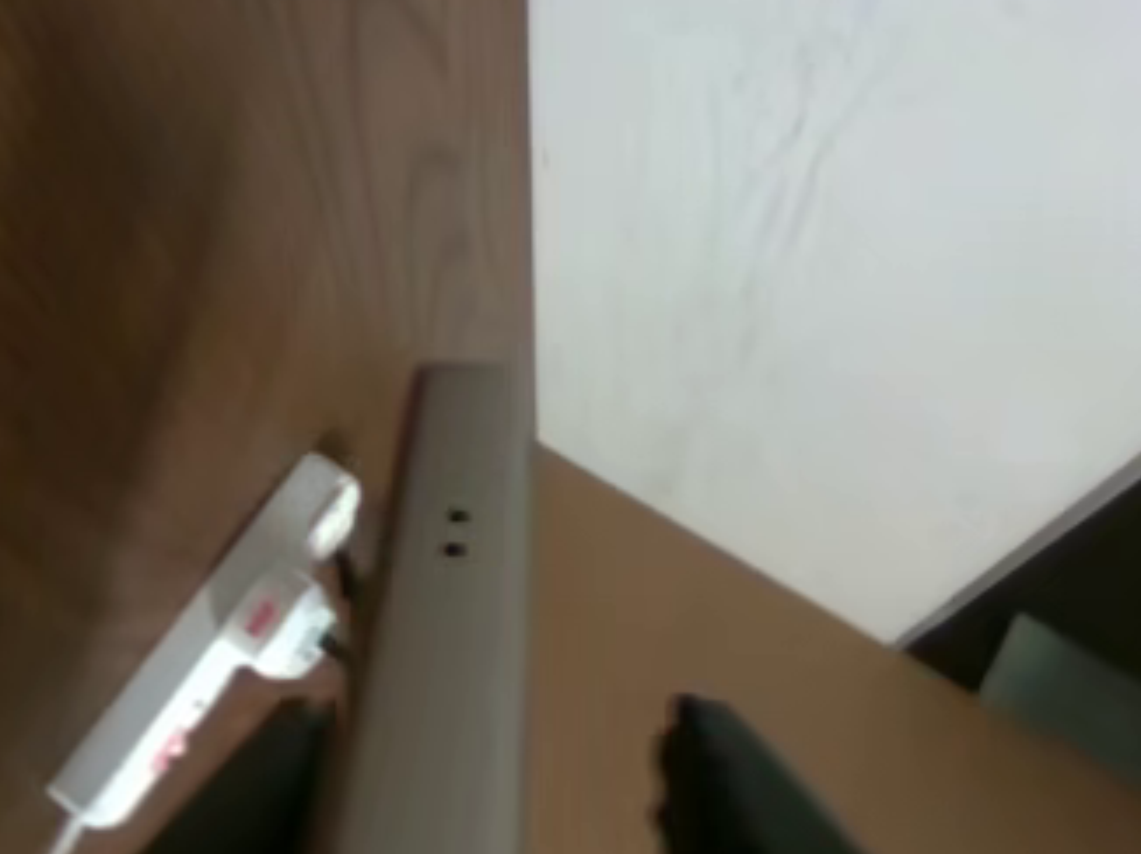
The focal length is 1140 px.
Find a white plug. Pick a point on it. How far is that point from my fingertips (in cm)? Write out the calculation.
Where the fingertips would meet: pixel (501, 761), depth ≈ 9.5 cm
White plug: pixel (260, 614), depth ≈ 54.7 cm
Forward = object depth - fingertip depth = 54.7 - 9.5 = 45.2 cm
Right of the fingertips ≈ -12.0 cm
Down from the fingertips ≈ 8.9 cm
Straight-line distance = sqrt(forward^2 + right^2 + down^2) = sqrt(45.2^2 + (-12.0)^2 + 8.9^2) = 47.6 cm
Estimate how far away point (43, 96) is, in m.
0.305
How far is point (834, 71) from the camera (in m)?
0.471
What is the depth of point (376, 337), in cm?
60.4
